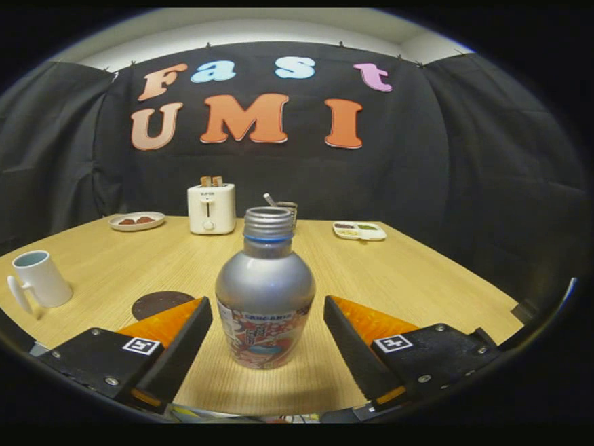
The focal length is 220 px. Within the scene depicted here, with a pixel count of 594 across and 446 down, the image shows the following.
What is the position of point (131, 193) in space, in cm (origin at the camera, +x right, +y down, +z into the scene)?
(-84.3, -17.4, 88.3)

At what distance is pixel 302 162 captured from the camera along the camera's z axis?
896mm

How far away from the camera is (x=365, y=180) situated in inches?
36.34

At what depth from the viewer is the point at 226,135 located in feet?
2.802

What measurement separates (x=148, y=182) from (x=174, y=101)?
0.504 m

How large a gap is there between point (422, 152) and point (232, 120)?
0.921m

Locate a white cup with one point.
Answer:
[39, 280]

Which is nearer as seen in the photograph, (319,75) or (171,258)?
(171,258)

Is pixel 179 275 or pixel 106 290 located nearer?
pixel 106 290

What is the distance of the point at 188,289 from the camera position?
317 mm

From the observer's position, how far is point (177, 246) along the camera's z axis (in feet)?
1.715

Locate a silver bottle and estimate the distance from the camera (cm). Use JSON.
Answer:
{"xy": [264, 297], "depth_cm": 13.3}

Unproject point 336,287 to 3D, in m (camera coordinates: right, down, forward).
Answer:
(0.076, 0.135, 0.382)

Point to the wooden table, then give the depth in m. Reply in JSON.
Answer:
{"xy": [404, 277], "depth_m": 0.417}

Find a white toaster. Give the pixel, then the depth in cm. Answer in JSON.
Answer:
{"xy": [211, 207], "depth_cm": 64.6}

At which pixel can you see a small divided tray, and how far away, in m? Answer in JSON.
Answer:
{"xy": [359, 230], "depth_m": 0.745}

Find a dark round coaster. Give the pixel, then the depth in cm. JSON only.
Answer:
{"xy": [158, 302], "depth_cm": 25.4}

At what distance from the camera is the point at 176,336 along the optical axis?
0.082 m

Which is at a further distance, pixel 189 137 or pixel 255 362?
pixel 189 137

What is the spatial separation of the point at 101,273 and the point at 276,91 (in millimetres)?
1008

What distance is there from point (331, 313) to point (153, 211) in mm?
1074

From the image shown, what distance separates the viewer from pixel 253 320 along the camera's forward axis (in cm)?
13.7

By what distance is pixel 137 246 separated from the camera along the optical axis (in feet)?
1.560
